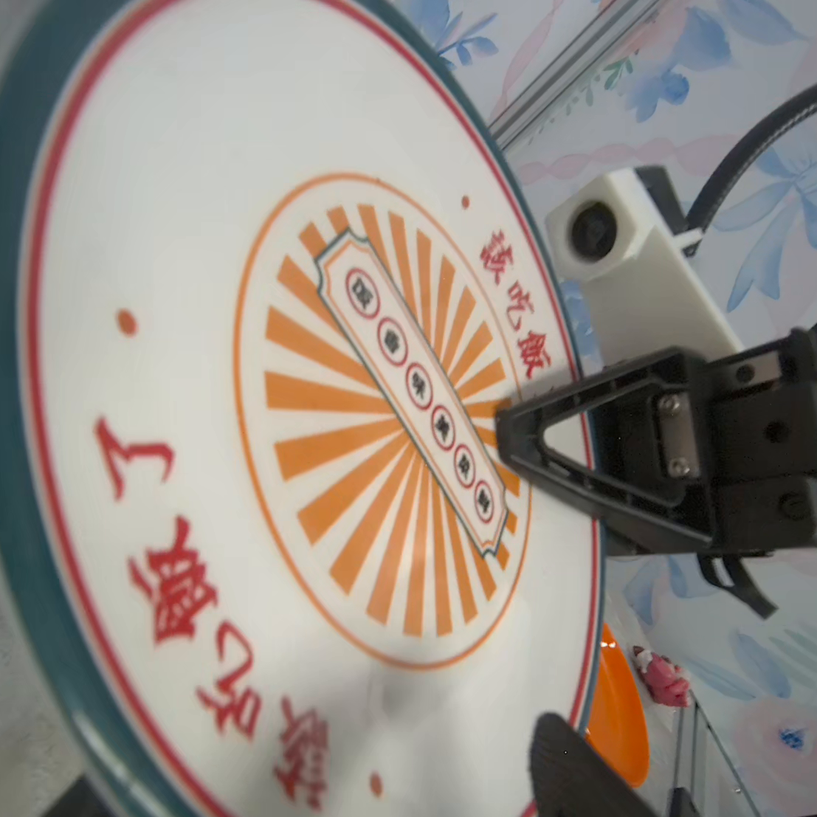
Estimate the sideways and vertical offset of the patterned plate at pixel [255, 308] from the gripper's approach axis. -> Move 16 millimetres left and 71 millimetres up.
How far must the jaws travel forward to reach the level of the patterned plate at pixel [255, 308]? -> Around 19 millimetres to go.
